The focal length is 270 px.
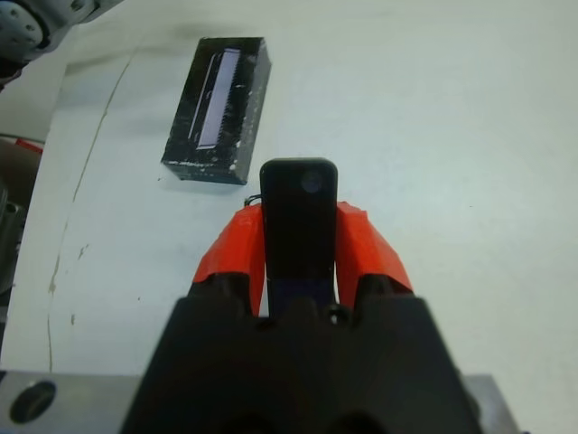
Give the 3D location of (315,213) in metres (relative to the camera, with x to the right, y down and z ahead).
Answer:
(0.007, -0.008, 0.107)

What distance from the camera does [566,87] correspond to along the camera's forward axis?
182 millimetres

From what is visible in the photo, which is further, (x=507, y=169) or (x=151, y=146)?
(x=151, y=146)

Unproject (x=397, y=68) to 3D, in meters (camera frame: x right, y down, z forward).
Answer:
(0.076, -0.126, 0.204)

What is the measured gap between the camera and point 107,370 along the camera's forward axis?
172 millimetres

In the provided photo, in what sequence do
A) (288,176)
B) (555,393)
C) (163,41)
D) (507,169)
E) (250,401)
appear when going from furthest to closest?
(163,41), (507,169), (555,393), (288,176), (250,401)

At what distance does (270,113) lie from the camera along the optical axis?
208 mm

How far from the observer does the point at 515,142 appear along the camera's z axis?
0.578 ft

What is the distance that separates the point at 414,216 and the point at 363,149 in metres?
0.059

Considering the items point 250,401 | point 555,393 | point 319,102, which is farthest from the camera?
point 319,102

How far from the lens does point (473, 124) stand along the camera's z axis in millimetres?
183

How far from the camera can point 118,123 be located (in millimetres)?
227

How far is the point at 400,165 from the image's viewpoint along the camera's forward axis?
0.182 meters

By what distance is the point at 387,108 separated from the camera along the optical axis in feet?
0.642

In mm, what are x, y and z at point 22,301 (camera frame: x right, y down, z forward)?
(-204, 50, 194)

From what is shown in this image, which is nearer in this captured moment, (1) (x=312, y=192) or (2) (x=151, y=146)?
(1) (x=312, y=192)

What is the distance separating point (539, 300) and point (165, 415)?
0.623 feet

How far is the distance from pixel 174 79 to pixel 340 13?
152mm

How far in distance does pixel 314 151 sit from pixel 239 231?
12.3cm

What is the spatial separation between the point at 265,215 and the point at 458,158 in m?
0.145

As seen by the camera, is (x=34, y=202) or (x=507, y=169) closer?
(x=507, y=169)

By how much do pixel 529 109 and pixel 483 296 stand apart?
134 mm

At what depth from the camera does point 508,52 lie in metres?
0.195
